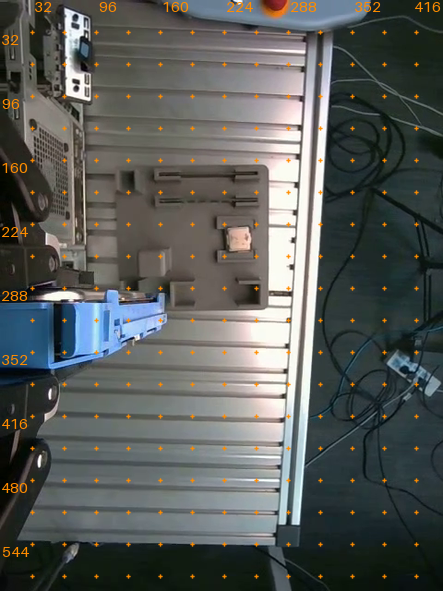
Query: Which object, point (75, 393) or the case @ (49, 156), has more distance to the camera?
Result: Point (75, 393).
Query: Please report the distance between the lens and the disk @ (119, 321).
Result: 139 mm.
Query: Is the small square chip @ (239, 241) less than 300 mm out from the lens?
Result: No.
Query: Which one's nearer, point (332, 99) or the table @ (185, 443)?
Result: The table @ (185, 443).
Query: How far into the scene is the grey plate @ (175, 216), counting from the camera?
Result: 522 mm.
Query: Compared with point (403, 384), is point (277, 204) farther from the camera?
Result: No.
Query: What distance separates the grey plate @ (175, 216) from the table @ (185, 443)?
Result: 350 mm.
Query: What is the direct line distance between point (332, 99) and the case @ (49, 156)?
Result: 1250 mm.
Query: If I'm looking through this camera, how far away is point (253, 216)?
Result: 516 mm.
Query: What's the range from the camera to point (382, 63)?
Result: 1324 mm.
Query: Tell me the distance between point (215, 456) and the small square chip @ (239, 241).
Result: 339 mm.
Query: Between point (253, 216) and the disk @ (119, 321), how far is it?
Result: 406 mm.
